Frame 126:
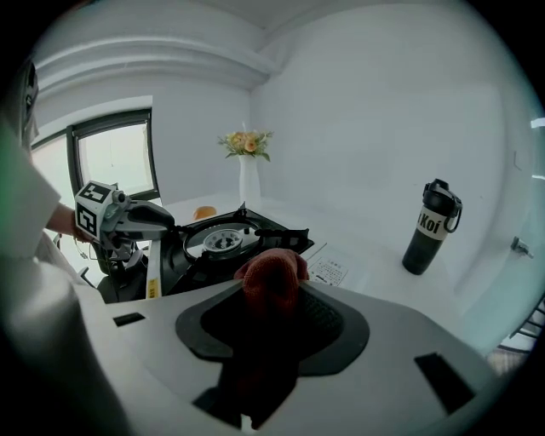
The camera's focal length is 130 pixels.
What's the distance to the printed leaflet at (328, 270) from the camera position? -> Around 5.8in
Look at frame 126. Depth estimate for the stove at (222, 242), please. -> Around 8.6in
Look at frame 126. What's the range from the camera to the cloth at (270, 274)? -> Around 3.5in
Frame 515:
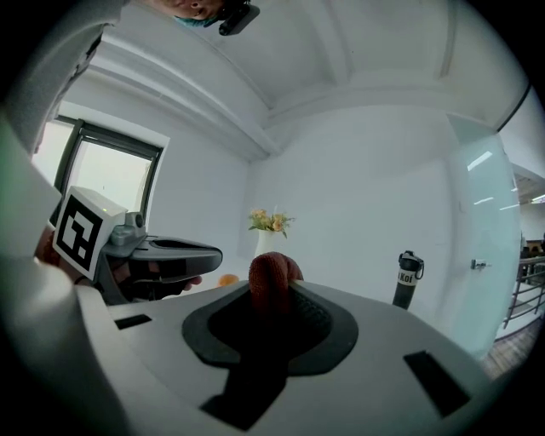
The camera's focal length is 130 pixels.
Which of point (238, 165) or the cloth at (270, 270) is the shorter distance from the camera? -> The cloth at (270, 270)
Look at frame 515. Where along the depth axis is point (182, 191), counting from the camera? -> Around 41.4in
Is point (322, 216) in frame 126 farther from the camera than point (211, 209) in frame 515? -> No
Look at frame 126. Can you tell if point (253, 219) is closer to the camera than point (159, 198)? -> Yes
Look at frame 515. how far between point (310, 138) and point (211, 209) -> Around 52.5in
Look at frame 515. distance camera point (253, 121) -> Around 42.7in
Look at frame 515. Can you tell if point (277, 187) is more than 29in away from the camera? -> Yes
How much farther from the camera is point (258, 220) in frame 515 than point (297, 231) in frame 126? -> 15.8in
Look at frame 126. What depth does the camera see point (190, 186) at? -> Around 44.8in
